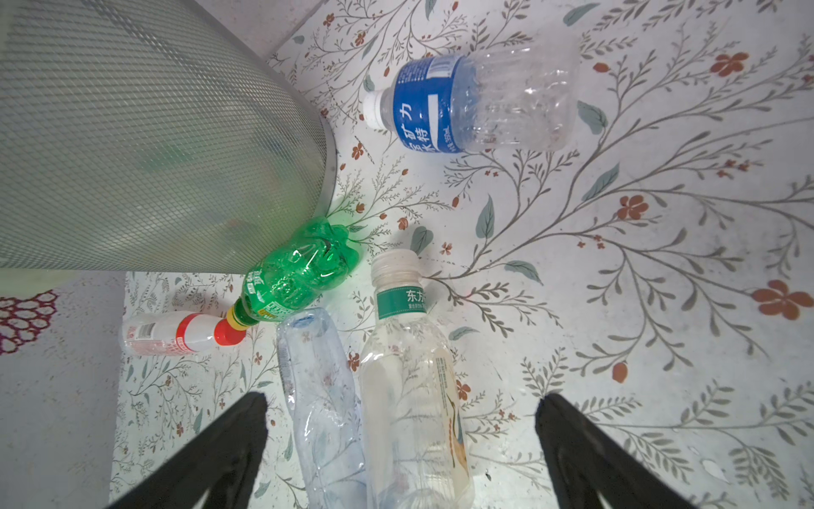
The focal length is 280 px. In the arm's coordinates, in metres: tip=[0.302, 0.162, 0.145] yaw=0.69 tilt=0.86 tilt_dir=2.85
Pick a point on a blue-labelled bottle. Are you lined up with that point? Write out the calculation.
Blue-labelled bottle: at (439, 96)
Where the gripper would land if lowered straight down: (504, 362)
Error right in the picture ≈ -0.017 m
Error up in the picture ≈ 0.167 m
Picture right, in the arm's axes = (cos(yaw), sin(yaw)) = (cos(0.69), sin(0.69)) = (0.771, 0.637)
Picture up, in the arm's axes = (-sin(yaw), cos(yaw)) = (-0.637, 0.771)
Move = error right × picture right + error up × picture up = -0.017 × (0.771, 0.637) + 0.167 × (-0.637, 0.771) = (-0.119, 0.118) m
Target = tip + move = (0.302, 0.162) + (-0.119, 0.118) = (0.183, 0.280) m
Length of the move = √((-0.119)² + 0.118²) = 0.168 m
Lined up (within 0.02 m)? 0.168 ≥ 0.02, so no
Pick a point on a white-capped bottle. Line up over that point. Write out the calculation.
White-capped bottle: at (413, 437)
Where the gripper would land if lowered straight down: (504, 362)
Error right in the picture ≈ -0.043 m
Error up in the picture ≈ -0.037 m
Picture right, in the arm's axes = (cos(yaw), sin(yaw)) = (cos(0.69), sin(0.69)) = (0.771, 0.637)
Picture up, in the arm's axes = (-sin(yaw), cos(yaw)) = (-0.637, 0.771)
Move = error right × picture right + error up × picture up = -0.043 × (0.771, 0.637) + (-0.037) × (-0.637, 0.771) = (-0.010, -0.056) m
Target = tip + move = (0.302, 0.162) + (-0.010, -0.056) = (0.292, 0.106) m
Length of the move = √((-0.010)² + (-0.056)²) = 0.057 m
Lined up to begin with (within 0.02 m)? 0.057 ≥ 0.02, so no
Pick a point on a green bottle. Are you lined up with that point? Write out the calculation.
Green bottle: at (306, 267)
Where the gripper would land if lowered straight down: (504, 362)
Error right in the picture ≈ -0.155 m
Error up in the picture ≈ 0.068 m
Picture right, in the arm's axes = (cos(yaw), sin(yaw)) = (cos(0.69), sin(0.69)) = (0.771, 0.637)
Picture up, in the arm's axes = (-sin(yaw), cos(yaw)) = (-0.637, 0.771)
Move = error right × picture right + error up × picture up = -0.155 × (0.771, 0.637) + 0.068 × (-0.637, 0.771) = (-0.163, -0.046) m
Target = tip + move = (0.302, 0.162) + (-0.163, -0.046) = (0.139, 0.116) m
Length of the move = √((-0.163)² + (-0.046)²) = 0.169 m
Lined up (within 0.02 m)? 0.169 ≥ 0.02, so no
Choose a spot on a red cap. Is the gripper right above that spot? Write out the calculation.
Red cap: at (227, 336)
Where the gripper would land if lowered straight down: (504, 362)
Error right in the picture ≈ -0.314 m
Error up in the picture ≈ 0.005 m
Picture right, in the arm's axes = (cos(yaw), sin(yaw)) = (cos(0.69), sin(0.69)) = (0.771, 0.637)
Picture up, in the arm's axes = (-sin(yaw), cos(yaw)) = (-0.637, 0.771)
Move = error right × picture right + error up × picture up = -0.314 × (0.771, 0.637) + 0.005 × (-0.637, 0.771) = (-0.245, -0.196) m
Target = tip + move = (0.302, 0.162) + (-0.245, -0.196) = (0.057, -0.034) m
Length of the move = √((-0.245)² + (-0.196)²) = 0.314 m
Lined up (within 0.02 m)? 0.314 ≥ 0.02, so no
